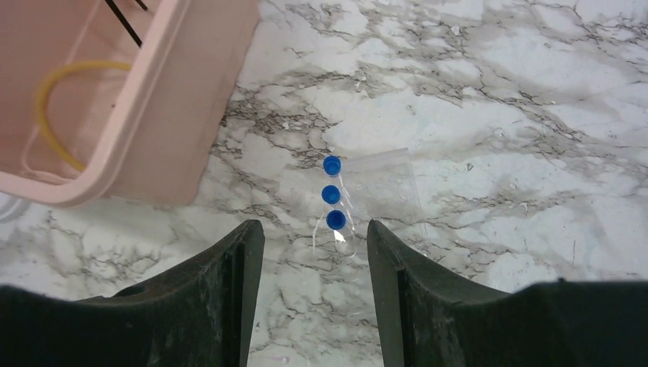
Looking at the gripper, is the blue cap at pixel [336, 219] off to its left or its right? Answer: right
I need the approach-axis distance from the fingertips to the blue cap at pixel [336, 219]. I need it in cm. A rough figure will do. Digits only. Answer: 5
